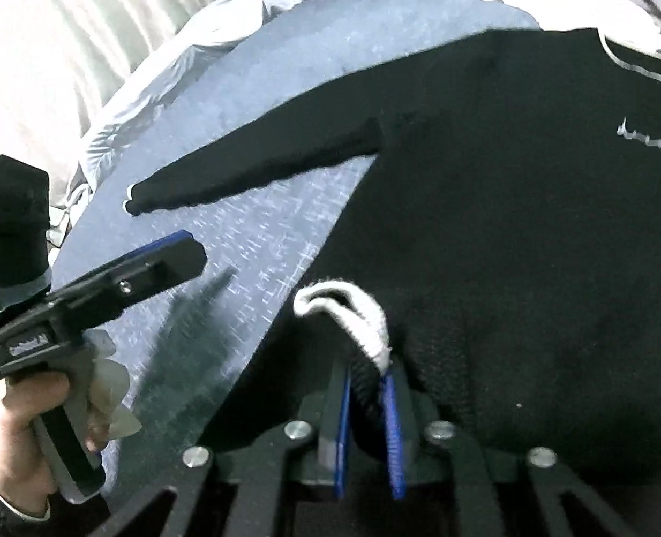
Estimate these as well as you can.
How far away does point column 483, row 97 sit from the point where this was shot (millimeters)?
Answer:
209 millimeters
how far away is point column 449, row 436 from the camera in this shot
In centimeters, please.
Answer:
7.1 centimeters
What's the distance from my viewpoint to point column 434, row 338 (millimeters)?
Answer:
138 millimeters
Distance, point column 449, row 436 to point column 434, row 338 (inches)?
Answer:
2.8 inches
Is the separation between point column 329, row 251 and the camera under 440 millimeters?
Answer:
yes
